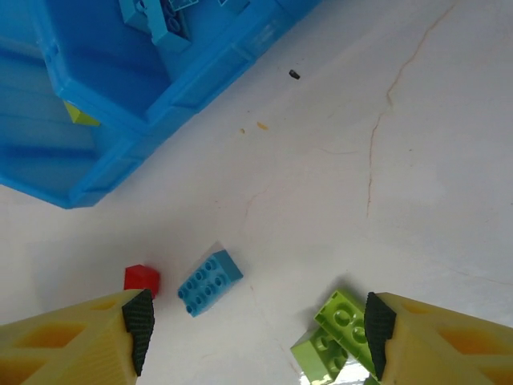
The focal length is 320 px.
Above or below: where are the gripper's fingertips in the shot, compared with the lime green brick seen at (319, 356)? above
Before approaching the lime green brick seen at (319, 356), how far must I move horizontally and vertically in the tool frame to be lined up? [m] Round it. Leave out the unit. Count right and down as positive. [0.04, 0.13]
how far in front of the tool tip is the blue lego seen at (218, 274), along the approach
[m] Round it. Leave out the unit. 0.15
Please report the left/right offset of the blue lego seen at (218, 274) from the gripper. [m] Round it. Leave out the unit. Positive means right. -0.04
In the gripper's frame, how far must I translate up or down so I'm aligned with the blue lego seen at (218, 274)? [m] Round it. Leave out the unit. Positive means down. 0.12
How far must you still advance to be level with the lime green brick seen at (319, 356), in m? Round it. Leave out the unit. 0.08
